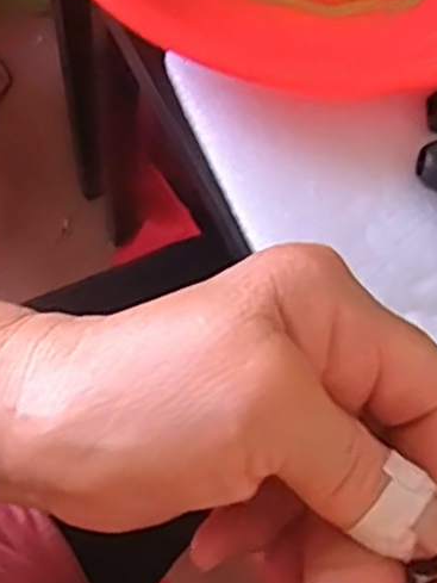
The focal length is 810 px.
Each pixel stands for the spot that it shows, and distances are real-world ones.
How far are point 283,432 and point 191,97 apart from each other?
15.9cm

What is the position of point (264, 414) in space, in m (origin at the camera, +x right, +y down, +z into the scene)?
(0.010, 0.026, 0.174)

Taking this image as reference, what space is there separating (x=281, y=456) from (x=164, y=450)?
2.6 centimetres

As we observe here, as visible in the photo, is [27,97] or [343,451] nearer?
[343,451]

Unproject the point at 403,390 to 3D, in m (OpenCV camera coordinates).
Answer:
(0.045, 0.024, 0.204)

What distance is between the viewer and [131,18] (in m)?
0.284

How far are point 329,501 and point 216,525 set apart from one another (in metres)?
0.047

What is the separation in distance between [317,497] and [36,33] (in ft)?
3.432

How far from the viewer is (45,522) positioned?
40.7 cm

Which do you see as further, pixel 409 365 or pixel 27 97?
pixel 27 97

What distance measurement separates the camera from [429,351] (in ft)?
0.681

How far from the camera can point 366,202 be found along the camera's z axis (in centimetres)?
29.1

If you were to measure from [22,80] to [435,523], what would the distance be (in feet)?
3.339

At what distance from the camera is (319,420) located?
0.599 feet

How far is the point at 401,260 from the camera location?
287 millimetres

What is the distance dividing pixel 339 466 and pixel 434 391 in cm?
3.4

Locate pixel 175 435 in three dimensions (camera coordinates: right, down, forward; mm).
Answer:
(-9, 31, 175)

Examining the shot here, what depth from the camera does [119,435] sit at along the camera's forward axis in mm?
177

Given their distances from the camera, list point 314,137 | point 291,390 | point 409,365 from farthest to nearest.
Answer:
point 314,137 → point 409,365 → point 291,390

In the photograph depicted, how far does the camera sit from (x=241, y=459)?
178 millimetres

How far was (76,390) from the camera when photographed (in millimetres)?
183

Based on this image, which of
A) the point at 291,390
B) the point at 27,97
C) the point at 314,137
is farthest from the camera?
the point at 27,97

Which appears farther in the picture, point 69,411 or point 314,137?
point 314,137
